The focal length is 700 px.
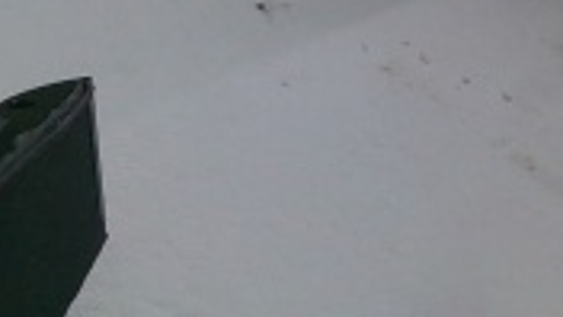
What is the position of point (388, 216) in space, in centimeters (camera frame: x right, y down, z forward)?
(2.7, 1.4, 17.9)

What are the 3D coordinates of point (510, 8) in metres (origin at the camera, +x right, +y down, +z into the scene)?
(0.094, -0.062, 0.278)

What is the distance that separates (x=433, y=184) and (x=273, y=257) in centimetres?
5.4

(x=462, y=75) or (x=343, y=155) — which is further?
(x=462, y=75)

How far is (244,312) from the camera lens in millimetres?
152

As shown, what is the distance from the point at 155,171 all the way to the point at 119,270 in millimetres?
31

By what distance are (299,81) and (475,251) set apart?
7.5 cm

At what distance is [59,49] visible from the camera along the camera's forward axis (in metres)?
0.21

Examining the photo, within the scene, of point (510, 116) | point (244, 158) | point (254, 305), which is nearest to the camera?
point (254, 305)

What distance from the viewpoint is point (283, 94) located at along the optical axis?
0.21 metres

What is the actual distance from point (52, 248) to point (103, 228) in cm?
1.8

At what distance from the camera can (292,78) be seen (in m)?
0.22

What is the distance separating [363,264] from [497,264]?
0.04 m

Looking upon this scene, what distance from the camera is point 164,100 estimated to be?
198mm

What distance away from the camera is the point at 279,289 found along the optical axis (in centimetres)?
15.8

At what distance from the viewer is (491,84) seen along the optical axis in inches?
9.15

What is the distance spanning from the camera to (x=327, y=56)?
229mm

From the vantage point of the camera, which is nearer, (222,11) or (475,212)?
(475,212)

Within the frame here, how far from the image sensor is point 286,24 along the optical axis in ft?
0.78

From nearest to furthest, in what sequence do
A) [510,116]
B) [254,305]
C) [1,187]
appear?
[1,187] < [254,305] < [510,116]

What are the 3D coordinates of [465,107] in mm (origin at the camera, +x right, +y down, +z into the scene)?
(59, -17, 221)

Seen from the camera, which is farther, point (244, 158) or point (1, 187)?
point (244, 158)
